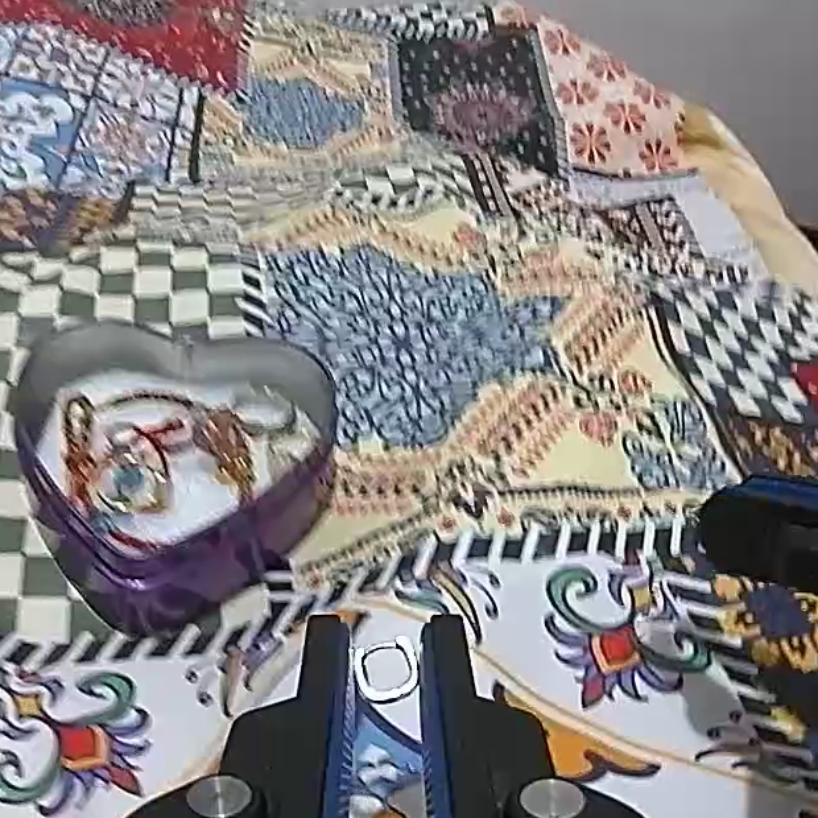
**If the left and right halves of the photo were swapped, would the purple heart-shaped jewelry box at (143, 591) end up in the left half?**
no

**Suppose the purple heart-shaped jewelry box at (143, 591) gets flicked horizontally so it leaves the picture as soon as possible. Does it go right or left?**
left

